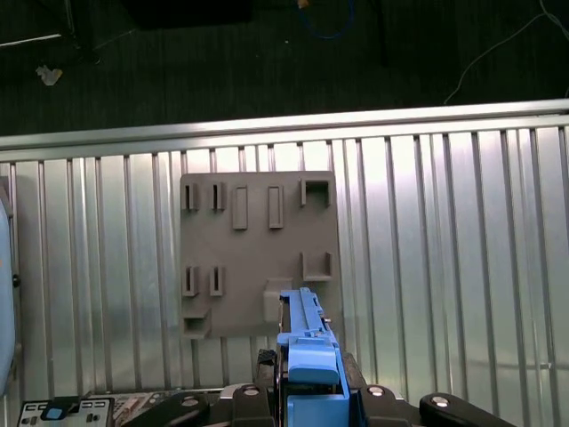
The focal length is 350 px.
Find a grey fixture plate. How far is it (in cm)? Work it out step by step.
Position in the image: (260, 231)
Edges: (258, 173), (262, 335)
Size in the image = √((262 - 258)² + (335 - 173)²) = 162 px
Real size ≈ 21.3 cm
Distance from the camera = focal length · real size / size in the image = 350 · 21.3 / 162 = 46.0 cm
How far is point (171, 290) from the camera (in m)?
0.472
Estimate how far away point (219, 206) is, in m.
0.449
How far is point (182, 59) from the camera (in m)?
1.296
